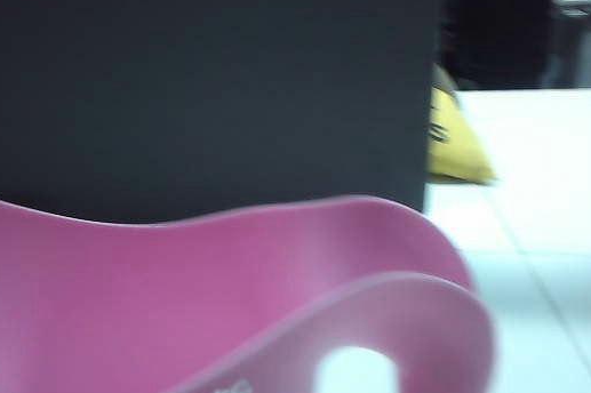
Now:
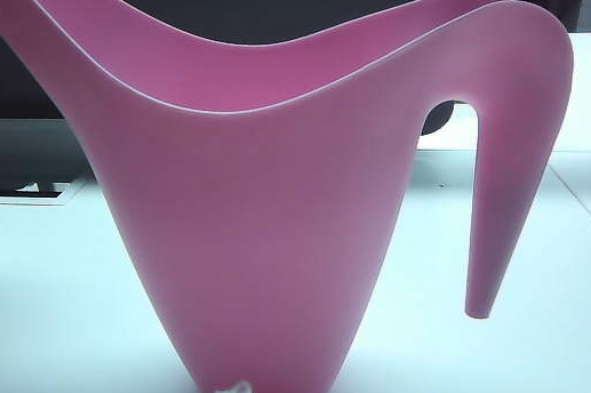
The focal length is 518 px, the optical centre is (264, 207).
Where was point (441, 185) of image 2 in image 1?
hidden
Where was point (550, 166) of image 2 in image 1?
[538, 277]
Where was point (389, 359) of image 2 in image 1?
out of view
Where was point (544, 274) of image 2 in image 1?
out of view
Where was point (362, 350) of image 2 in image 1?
out of view
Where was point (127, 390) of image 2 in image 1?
out of view
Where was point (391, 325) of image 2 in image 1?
out of view
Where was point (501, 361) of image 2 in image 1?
out of view
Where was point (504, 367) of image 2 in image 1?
out of view
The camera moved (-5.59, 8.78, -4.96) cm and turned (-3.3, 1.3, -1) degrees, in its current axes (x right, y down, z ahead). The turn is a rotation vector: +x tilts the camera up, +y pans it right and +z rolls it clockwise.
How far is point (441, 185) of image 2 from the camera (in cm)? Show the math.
In image 1: hidden, so can't triangulate
Estimated depth: about 53.6 cm
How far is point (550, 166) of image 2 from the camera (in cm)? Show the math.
In image 1: (538, 277)
Lens distortion: small
With the camera's turn undone = (538, 277) rotated by (3.3, -1.3, 1) degrees = (520, 251)
Parallax in y = 251 - 166 = 85 px
Pixels from centre = 251 - 207 = 44 px
Depth = (focal length * move down - pixels from centre * move ahead) / parallax = (518 * 8.78 - 44 * (-4.96)) / 85 = (4548.04 - (-218.24)) / 85 = 4766.28 / 85 = 56.1 cm
